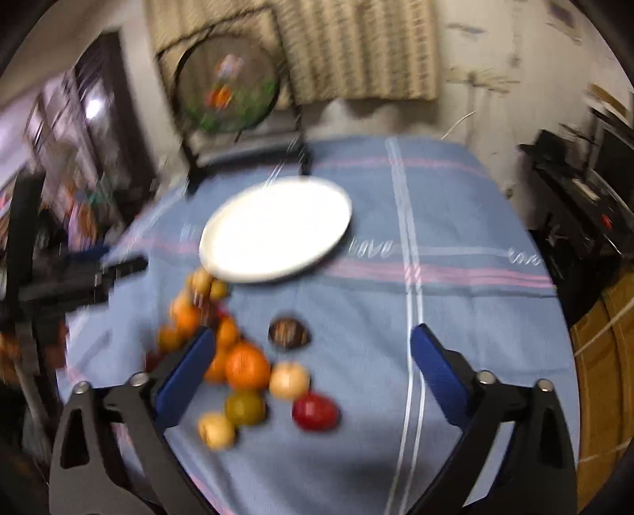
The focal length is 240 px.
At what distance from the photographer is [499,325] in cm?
21.6

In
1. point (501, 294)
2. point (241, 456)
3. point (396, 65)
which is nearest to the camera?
point (241, 456)

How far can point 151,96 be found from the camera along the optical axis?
1029 millimetres

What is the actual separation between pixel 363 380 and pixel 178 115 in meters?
0.726

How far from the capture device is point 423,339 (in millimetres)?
96

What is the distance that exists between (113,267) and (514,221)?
0.551m

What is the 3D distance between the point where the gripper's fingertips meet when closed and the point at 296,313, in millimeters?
165

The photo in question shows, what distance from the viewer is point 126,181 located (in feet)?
4.272

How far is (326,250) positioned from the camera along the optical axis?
1.031ft

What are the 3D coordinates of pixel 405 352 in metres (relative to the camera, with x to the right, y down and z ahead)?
(0.095, 0.098, 0.229)

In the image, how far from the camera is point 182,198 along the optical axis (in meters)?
0.602

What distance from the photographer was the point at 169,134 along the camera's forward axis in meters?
1.232

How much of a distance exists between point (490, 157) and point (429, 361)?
1.326 m

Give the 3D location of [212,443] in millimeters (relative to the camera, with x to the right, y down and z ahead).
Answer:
(-97, 176, 167)

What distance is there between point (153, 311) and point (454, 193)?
56.7 centimetres

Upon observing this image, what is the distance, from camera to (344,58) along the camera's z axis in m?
0.754

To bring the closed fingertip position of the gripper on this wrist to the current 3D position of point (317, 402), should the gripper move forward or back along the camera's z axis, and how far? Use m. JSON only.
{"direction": "forward", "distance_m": 0.053}

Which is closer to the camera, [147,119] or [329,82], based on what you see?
[329,82]

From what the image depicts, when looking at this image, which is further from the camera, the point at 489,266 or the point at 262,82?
the point at 262,82

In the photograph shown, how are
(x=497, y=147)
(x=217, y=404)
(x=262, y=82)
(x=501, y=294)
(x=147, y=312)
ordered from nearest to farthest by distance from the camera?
(x=217, y=404), (x=501, y=294), (x=147, y=312), (x=262, y=82), (x=497, y=147)

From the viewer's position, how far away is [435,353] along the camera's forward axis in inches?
3.30

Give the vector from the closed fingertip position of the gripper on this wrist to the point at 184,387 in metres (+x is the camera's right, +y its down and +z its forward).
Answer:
(-0.050, 0.013, -0.055)

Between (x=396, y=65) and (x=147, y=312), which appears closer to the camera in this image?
(x=147, y=312)

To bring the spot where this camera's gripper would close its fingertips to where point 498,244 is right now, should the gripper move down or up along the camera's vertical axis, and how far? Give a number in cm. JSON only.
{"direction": "up", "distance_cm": 5.8}

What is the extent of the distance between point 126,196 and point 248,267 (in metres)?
1.755

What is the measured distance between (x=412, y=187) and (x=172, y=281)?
47.1cm

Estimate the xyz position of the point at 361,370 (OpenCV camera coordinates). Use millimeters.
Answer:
(48, 112, 224)
